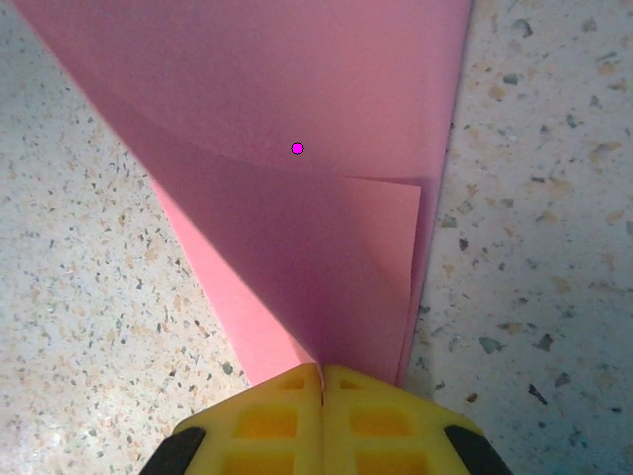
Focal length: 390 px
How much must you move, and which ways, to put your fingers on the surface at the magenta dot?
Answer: left by 0.7 centimetres, up by 4.9 centimetres, forward by 3.4 centimetres
